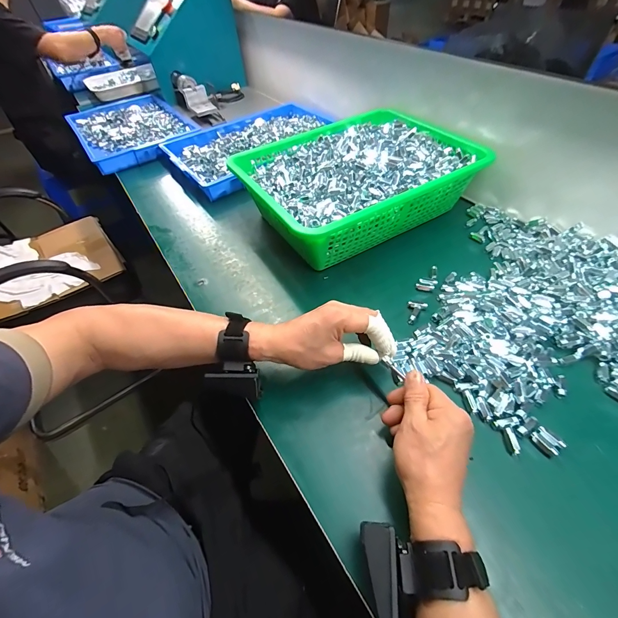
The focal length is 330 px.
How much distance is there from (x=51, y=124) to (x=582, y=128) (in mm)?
1639

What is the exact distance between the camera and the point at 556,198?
0.537 m

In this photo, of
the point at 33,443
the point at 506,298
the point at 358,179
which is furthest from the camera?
the point at 33,443

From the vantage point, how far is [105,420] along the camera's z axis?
47.75 inches

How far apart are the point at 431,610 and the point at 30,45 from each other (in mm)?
1850

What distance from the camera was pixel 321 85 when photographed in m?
0.955

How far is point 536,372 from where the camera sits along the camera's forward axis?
15.86 inches

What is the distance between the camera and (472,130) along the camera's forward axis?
0.627 m

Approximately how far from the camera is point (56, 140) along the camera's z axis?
1.313 meters

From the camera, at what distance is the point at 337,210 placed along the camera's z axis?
0.525m

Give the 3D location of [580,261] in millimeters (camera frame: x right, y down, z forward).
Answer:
(403, -70, 487)

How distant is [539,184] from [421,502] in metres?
0.551

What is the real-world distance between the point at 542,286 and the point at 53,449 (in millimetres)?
1500

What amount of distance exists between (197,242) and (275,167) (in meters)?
0.208

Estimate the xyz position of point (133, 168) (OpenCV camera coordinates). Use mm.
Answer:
(-458, -368, 855)

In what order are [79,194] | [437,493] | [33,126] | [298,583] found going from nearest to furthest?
[437,493] < [298,583] < [33,126] < [79,194]

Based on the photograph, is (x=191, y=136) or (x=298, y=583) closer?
(x=298, y=583)

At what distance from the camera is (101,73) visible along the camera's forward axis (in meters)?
1.338

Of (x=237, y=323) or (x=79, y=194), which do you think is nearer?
(x=237, y=323)

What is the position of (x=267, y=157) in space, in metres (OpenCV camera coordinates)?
(-0.081, -0.293, 0.635)

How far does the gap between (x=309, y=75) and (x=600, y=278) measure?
36.05 inches

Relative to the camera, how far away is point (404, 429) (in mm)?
313

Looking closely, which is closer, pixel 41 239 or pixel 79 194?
pixel 41 239
